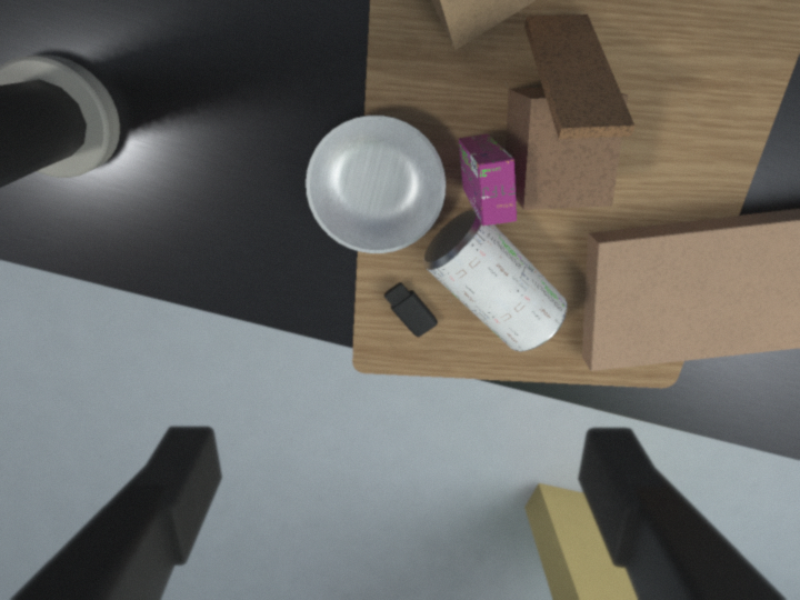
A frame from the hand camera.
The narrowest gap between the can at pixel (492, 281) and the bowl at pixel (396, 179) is 1.4 centimetres.
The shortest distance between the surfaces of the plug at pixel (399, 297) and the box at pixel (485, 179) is 10.1 centimetres.
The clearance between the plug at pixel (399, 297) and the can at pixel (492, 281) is 3.6 centimetres.
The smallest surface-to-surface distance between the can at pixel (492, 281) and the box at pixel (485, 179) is 1.1 centimetres.
